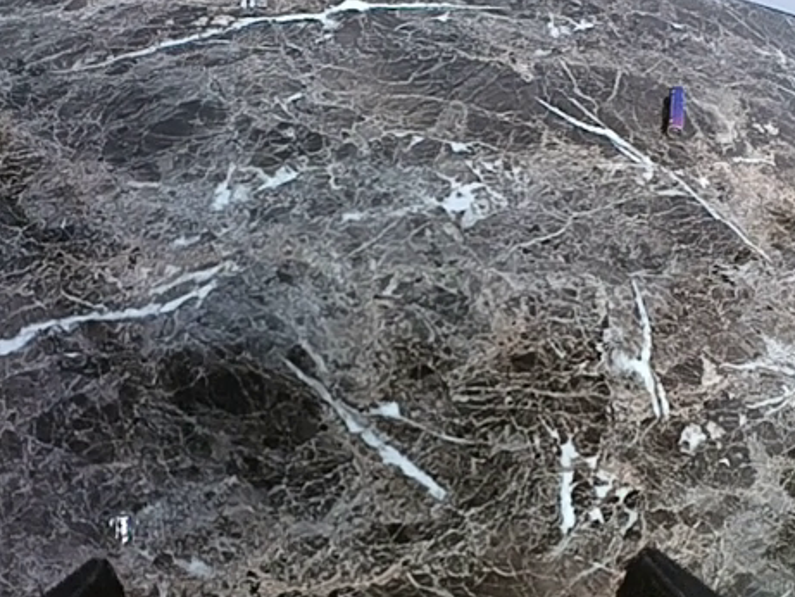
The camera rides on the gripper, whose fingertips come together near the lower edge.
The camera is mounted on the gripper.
How far does the TCP still need to travel forward to reach the level of the dark blue battery? Reply in plain English.
=> The dark blue battery is 11.5 inches ahead.
Measure the sideways offset of the dark blue battery from the jaws. Reply in plain English.
=> That's 7.9 inches to the right.
How far do you have to raise or lower the gripper, in its own frame, to point straight at the dark blue battery? Reply in plain English.
=> You need 2.3 inches up.
